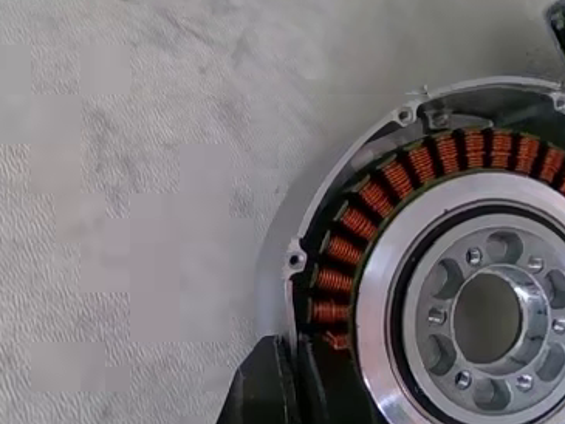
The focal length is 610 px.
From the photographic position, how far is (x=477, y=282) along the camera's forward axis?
0.12m

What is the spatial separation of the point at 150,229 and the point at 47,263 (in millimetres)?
22

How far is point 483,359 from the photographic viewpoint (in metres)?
0.12

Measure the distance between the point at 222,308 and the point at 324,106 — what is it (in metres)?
0.06

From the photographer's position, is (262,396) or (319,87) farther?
(319,87)

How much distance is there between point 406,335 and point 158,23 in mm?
87

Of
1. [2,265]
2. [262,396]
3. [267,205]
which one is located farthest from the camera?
[267,205]

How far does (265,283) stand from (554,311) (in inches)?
2.19

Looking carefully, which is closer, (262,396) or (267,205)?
(262,396)

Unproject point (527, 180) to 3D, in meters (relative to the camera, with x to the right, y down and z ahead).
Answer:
(0.046, -0.006, 0.120)

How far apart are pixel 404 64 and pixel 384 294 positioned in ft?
0.27

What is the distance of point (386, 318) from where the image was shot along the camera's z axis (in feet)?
0.35

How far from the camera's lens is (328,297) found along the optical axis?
108 mm

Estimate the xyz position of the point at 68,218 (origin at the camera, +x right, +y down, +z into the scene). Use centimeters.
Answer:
(-4.1, 0.1, 11.5)

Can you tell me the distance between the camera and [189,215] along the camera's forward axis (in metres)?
0.13

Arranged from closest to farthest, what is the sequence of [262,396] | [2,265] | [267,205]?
1. [262,396]
2. [2,265]
3. [267,205]

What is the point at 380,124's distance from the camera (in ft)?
0.39

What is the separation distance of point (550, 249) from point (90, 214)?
8.8cm

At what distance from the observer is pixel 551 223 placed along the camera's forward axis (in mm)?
122

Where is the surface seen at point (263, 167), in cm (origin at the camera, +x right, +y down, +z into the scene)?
(-0.4, -1.0, 13.8)

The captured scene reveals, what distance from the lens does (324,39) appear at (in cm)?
16.0

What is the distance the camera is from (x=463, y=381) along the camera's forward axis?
0.11 meters
